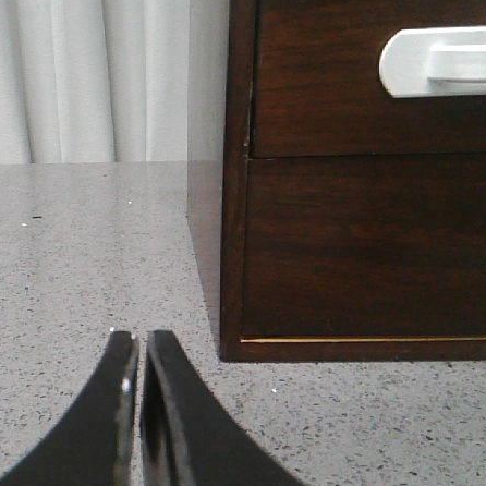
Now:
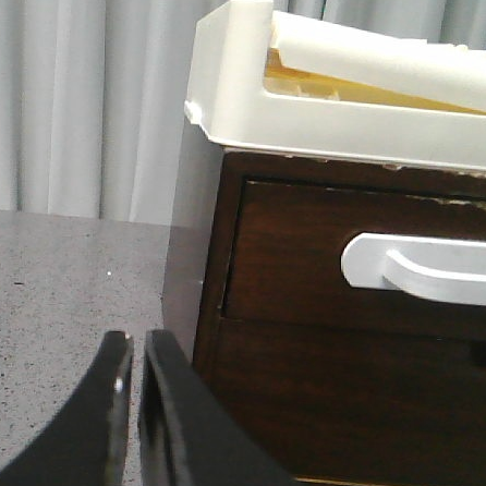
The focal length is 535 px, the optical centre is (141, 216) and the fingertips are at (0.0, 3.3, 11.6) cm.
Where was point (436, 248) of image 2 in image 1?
out of view
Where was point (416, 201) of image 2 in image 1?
out of view
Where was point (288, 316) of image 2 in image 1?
[324, 146]
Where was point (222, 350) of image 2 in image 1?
[254, 196]
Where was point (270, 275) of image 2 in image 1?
[300, 98]
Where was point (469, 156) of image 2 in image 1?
out of view
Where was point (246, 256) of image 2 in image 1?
[270, 79]
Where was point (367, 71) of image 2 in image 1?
out of view
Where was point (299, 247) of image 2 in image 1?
[329, 59]
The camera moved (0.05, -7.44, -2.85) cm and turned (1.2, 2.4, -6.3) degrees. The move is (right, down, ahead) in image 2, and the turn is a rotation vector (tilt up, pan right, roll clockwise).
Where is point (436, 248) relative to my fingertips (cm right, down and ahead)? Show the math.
In image 1: out of view, so can't triangulate
Depth by eye ≈ 27.8 cm
Right of the camera ≈ 15.1 cm
Down from the camera ≈ 1.6 cm
Offset = (right, down, depth) - fingertips = (15.1, 1.6, 27.8) - (0.0, 3.3, 11.6) = (15.1, -1.7, 16.2) cm
Between the fingers? no
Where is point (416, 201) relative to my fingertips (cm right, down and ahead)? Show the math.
In image 1: out of view, so can't triangulate
Depth by eye ≈ 27.7 cm
Right of the camera = (x - centre x) × depth / focal length = (416 - 141) × 27.7 / 535 = 14.2 cm
Down from the camera = (y - centre y) × depth / focal length = (201 - 216) × 27.7 / 535 = -0.8 cm
Offset = (right, down, depth) - fingertips = (14.2, -0.8, 27.7) - (0.0, 3.3, 11.6) = (14.2, -4.1, 16.1) cm
Between the fingers? no
